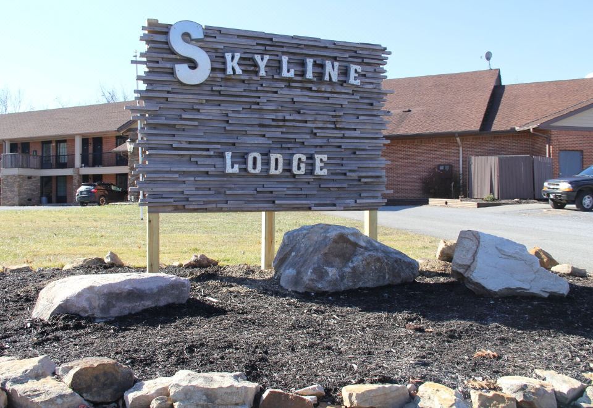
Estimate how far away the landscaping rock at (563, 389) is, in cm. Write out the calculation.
Opposite edges: (534, 370), (580, 395)
Real size ≈ 31.8 cm
Size in the image = √((580 − 534)² + (395 − 370)²) = 52 px
Focal length ≈ 520 px
Distance = focal length × real size ÷ size in the image = 520 × 31.8 ÷ 52 = 318.0 cm
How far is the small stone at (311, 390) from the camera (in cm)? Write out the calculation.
Opposite edges: (293, 392), (325, 392)
Real size ≈ 18.5 cm
Size in the image = 325 − 293 = 32 px
Distance = focal length × real size ÷ size in the image = 520 × 18.5 ÷ 32 = 300.6 cm
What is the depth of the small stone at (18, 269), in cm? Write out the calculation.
Opposite edges: (0, 270), (32, 268)
Real size ≈ 42.3 cm
Size in the image = √((32 − 0)² + (270 − 268)²) = 32 px
Distance = focal length × real size ÷ size in the image = 520 × 42.3 ÷ 32 = 687.4 cm
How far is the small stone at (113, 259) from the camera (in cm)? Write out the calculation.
Opposite edges: (108, 251), (123, 266)
Real size ≈ 27.9 cm
Size in the image = √((123 − 108)² + (266 − 251)²) = 21 px
Distance = focal length × real size ÷ size in the image = 520 × 27.9 ÷ 21 = 690.9 cm
